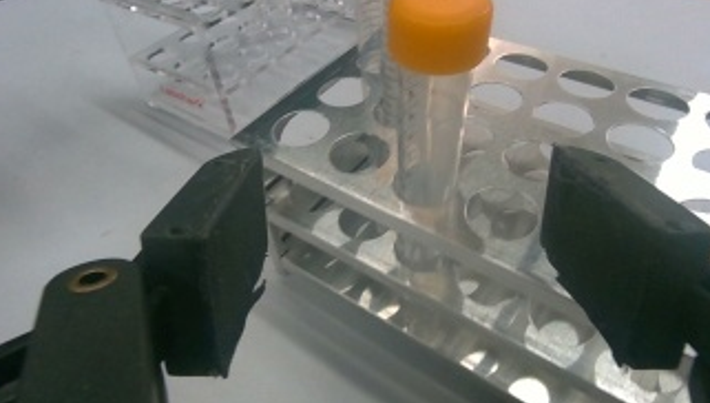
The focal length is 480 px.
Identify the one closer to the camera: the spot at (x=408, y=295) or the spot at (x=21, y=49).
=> That would be the spot at (x=408, y=295).
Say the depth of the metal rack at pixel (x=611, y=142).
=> Its depth is about 14.1 cm.
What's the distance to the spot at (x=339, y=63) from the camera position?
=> 18.2 cm, roughly.
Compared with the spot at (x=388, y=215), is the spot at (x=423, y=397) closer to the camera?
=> No
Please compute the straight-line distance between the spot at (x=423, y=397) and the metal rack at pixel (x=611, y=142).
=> Looks like 10.5 cm.
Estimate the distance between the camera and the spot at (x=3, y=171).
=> The camera is 27.1 cm from the spot at (x=3, y=171).
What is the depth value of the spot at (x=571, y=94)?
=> 15.7 cm.
